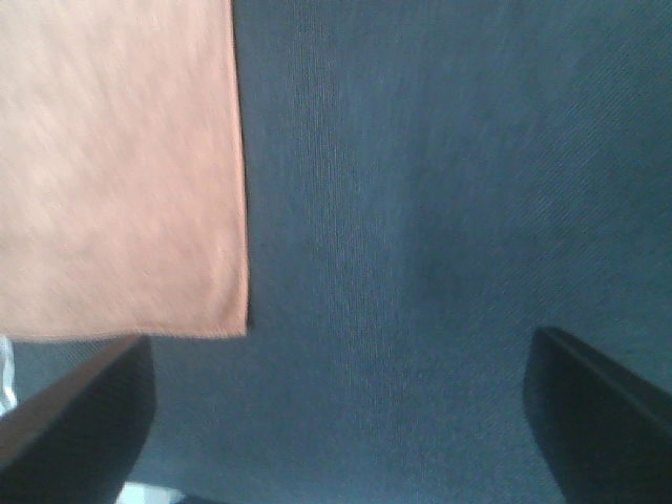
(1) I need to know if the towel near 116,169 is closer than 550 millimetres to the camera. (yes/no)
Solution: yes
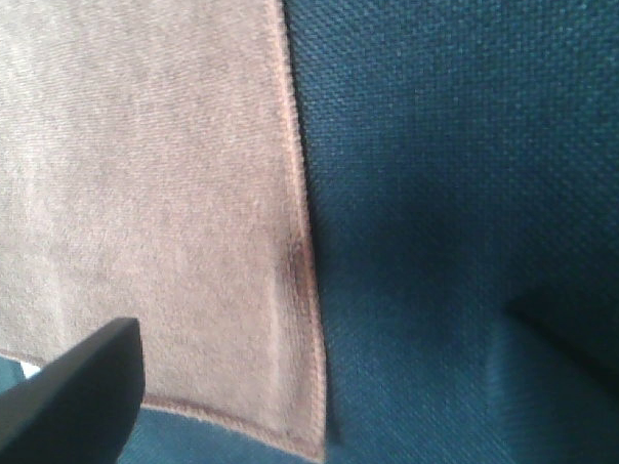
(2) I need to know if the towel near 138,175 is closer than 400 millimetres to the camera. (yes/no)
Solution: yes
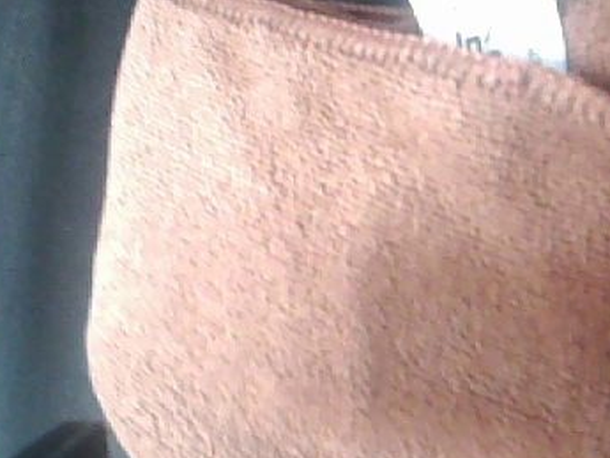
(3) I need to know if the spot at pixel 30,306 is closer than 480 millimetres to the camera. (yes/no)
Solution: yes
